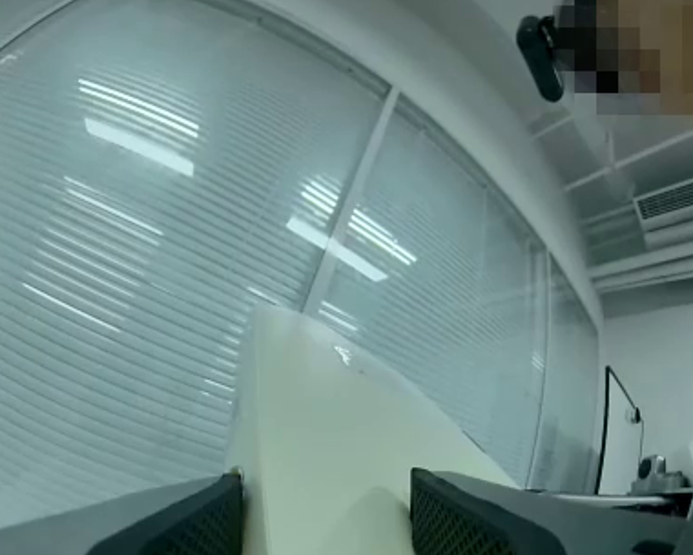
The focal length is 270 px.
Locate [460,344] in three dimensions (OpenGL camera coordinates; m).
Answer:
(0.339, -0.186, -0.773)

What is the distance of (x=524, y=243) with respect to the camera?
122.3 cm

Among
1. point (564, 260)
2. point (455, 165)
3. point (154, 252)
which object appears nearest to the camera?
point (154, 252)

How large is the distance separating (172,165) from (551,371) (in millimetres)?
1565

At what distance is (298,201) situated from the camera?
61.7 cm

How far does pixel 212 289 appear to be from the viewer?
1.514 feet

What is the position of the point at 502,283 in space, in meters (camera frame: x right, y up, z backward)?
(0.591, -0.007, -1.000)

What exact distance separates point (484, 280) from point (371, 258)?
1.607 ft

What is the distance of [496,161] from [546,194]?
0.612 meters

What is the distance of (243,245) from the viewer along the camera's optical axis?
0.518 m

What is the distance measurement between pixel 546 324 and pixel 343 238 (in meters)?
1.112

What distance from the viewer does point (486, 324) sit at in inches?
34.29

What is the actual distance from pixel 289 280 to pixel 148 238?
276mm

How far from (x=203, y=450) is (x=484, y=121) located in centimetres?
176.4

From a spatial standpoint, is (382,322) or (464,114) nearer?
(382,322)

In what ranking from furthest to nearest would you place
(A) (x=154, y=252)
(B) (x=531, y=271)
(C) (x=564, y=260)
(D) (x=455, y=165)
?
(C) (x=564, y=260) > (B) (x=531, y=271) > (D) (x=455, y=165) > (A) (x=154, y=252)

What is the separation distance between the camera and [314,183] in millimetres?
657

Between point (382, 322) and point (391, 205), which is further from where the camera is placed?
point (391, 205)

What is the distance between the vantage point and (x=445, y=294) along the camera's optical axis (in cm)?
79.7

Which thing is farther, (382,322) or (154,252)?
(382,322)

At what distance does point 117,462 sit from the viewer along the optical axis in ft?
0.926

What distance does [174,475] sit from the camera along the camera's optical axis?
0.322m

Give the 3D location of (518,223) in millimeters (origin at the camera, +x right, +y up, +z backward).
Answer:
(812, 278, -1241)
